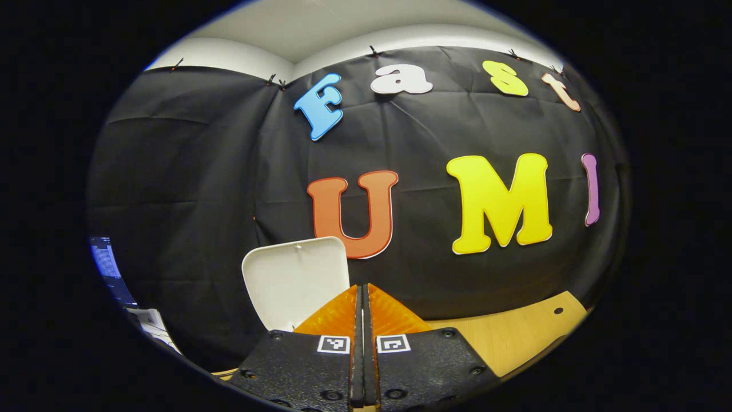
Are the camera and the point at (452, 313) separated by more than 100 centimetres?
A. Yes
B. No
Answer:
B
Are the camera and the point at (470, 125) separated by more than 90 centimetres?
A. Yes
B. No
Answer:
B
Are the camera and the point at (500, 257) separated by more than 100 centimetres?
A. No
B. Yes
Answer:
A
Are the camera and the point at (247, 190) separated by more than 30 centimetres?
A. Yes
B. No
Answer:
A
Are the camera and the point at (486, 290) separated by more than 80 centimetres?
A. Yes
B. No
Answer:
B
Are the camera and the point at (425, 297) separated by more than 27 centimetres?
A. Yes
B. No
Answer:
A
